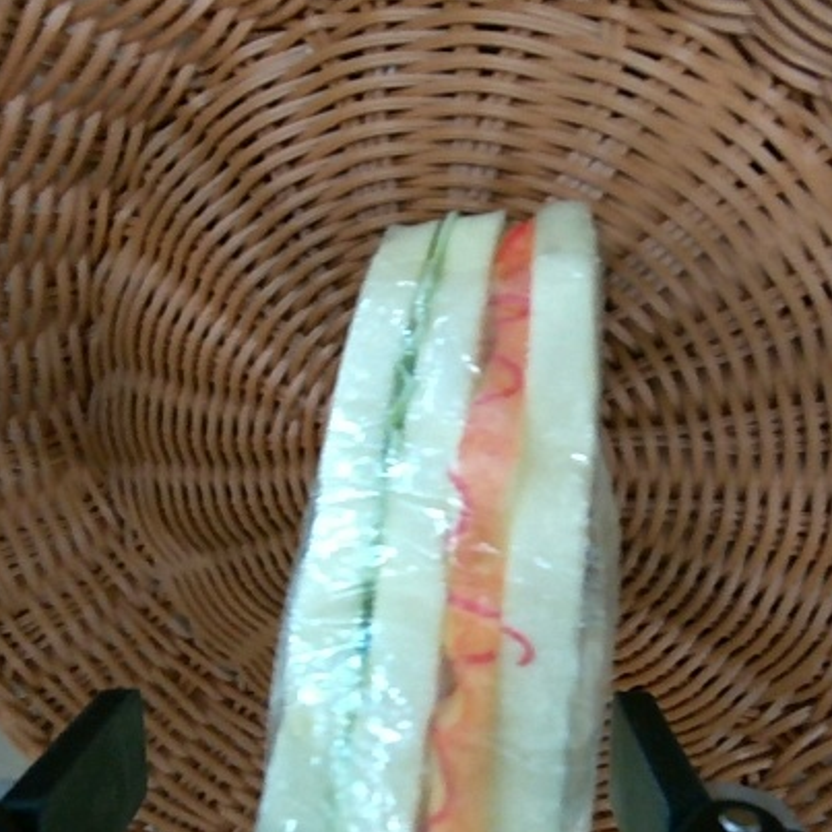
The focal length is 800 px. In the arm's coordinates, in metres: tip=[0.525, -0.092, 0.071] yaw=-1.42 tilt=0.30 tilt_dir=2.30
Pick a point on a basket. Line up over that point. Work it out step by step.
Basket: at (137, 157)
Where the gripper would land: (383, 702)
Offset right in the picture ~ -0.079 m
Offset up in the picture ~ 0.107 m
Picture right, in the arm's axes = (cos(yaw), sin(yaw)) = (cos(-1.42), sin(-1.42)) = (0.150, -0.989)
Picture up, in the arm's axes = (-sin(yaw), cos(yaw)) = (0.989, 0.150)
Move = offset right * picture right + offset up * picture up = -0.079 * (0.150, -0.989) + 0.107 * (0.989, 0.150) = (0.094, 0.094) m
Target = tip + move = (0.525, -0.092) + (0.094, 0.094) = (0.619, 0.002) m
Length of the move = sqrt(0.094**2 + 0.094**2) = 0.133 m
Lined up before the move (within 0.02 m)? 0.133 >= 0.02, so no
